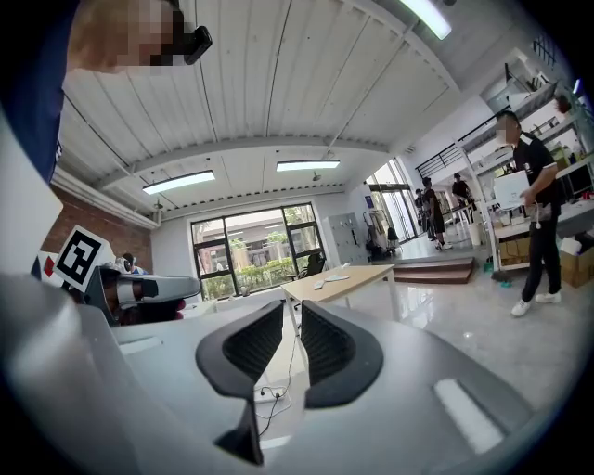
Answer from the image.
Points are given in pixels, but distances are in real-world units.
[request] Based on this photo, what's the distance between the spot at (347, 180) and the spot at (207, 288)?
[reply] 4.77 m
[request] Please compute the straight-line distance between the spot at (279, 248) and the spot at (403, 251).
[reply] 3.47 m
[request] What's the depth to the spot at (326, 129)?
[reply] 1.83 m
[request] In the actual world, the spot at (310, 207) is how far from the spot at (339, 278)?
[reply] 3.04 m
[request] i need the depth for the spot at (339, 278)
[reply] 1.29 m
